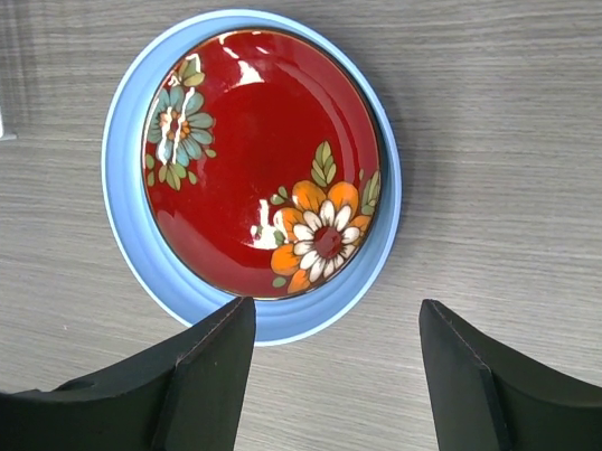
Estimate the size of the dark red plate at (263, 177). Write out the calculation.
Actual span ≈ 15.4 cm
Edges: (261, 29), (261, 297)
Span in pixels = 297 - 29 = 268 px
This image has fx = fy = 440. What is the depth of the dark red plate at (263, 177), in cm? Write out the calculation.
Distance from the camera = focal length × actual span / span in pixels = 440 × 15.4 / 268 = 25.3 cm
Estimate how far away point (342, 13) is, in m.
0.246
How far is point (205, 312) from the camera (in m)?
0.296
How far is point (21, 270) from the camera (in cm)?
37.0
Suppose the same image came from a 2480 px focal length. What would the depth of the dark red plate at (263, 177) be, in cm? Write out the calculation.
Distance from the camera = focal length × actual span / span in pixels = 2480 × 15.4 / 268 = 142.5 cm
